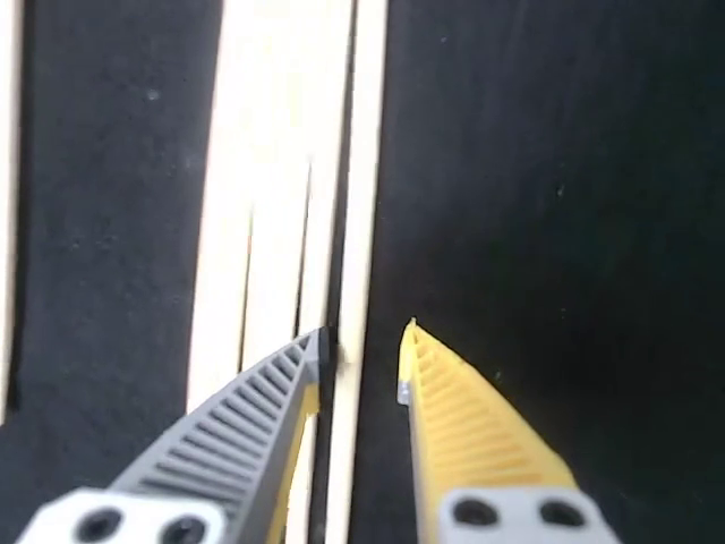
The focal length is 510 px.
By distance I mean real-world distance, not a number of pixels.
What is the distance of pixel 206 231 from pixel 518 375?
0.08 m

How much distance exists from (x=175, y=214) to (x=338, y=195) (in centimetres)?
3.9

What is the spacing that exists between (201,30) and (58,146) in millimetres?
43

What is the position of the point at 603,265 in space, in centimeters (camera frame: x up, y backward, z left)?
(0.0, -11.3, -5.5)

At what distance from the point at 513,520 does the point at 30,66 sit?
0.430ft

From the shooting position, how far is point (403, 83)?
0.353 ft

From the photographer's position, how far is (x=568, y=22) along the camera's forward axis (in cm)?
10.2

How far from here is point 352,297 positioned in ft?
0.39

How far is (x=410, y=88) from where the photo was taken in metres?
0.11

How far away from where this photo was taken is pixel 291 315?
0.410 ft

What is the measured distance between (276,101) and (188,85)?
20 millimetres

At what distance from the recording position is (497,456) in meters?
0.09

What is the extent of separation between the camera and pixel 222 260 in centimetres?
12.3

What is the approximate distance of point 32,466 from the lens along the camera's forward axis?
14.2 centimetres

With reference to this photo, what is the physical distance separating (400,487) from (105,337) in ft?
0.27

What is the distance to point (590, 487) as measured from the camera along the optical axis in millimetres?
127

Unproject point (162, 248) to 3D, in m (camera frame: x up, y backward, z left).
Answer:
(0.004, -0.123, 0.045)

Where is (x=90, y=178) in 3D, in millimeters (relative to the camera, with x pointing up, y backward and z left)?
(20, -120, 60)
